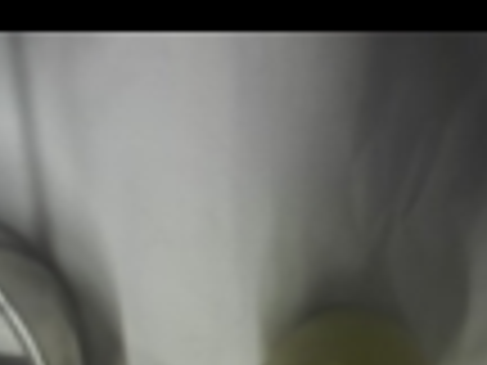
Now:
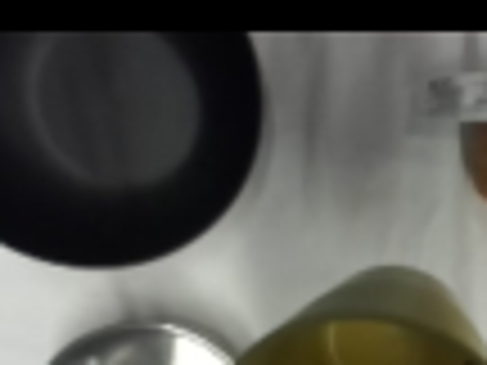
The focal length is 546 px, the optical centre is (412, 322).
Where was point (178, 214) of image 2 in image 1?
out of view
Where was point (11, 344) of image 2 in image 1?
out of view
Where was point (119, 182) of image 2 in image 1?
out of view
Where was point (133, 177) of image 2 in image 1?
out of view
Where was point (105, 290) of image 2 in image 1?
out of view
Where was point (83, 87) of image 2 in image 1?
out of view
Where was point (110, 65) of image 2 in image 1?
out of view
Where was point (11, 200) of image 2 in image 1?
out of view
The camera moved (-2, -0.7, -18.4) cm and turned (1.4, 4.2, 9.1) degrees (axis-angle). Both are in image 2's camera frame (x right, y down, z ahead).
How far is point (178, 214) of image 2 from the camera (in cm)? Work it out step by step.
In image 1: out of view, so can't triangulate
Estimated depth ≈ 32.3 cm
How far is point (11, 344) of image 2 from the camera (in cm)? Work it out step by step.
In image 1: out of view, so can't triangulate
Estimated depth ≈ 35.9 cm
